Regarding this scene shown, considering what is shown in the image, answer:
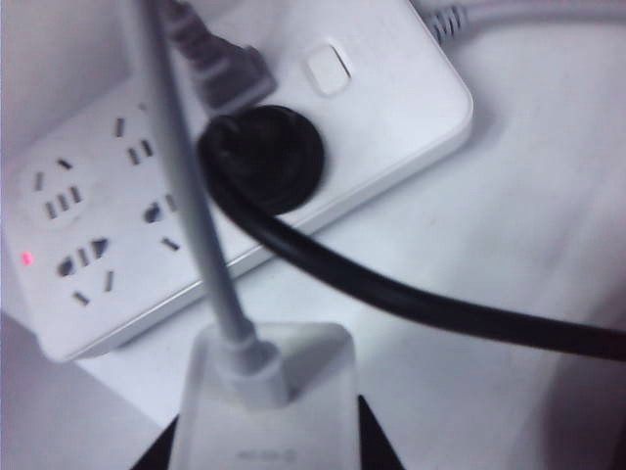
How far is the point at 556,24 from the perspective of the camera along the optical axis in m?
0.174

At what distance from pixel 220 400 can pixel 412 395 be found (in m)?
0.103

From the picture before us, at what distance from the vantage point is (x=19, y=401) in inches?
8.35

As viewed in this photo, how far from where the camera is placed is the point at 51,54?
0.234 meters

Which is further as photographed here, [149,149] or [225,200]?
[149,149]

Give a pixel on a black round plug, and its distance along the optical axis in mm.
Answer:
(263,158), 144 mm

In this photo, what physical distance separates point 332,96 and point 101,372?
158 mm

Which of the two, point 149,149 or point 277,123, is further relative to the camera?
point 149,149

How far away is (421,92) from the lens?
0.158m

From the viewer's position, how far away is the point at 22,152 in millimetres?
196

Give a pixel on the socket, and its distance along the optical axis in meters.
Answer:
[160,210], 0.175 meters

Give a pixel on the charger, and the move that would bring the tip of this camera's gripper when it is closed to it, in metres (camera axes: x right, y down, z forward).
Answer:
[269, 405], offset (0.000, -0.006, -0.016)

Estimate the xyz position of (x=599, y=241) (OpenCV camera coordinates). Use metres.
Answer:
(0.100, 0.003, 0.160)

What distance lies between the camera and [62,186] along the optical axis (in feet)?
0.616

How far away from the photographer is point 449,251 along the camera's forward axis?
0.563 feet

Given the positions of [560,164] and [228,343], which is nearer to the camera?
[228,343]

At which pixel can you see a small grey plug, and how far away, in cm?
(220, 64), 15.0 cm

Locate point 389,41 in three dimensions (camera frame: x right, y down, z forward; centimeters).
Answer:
(2.6, -7.0, 16.3)

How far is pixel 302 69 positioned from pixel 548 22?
0.099 m

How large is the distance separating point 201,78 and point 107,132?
0.195 feet

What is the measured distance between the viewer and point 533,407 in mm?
156
